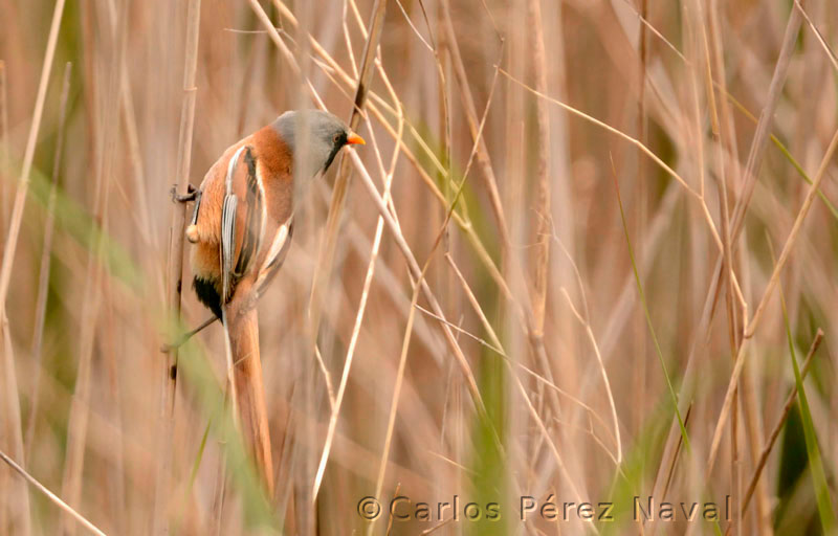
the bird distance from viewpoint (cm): 51.9
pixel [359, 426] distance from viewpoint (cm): 65.7
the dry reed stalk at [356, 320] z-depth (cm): 47.6
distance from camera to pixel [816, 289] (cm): 57.6
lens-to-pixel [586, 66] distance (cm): 67.8
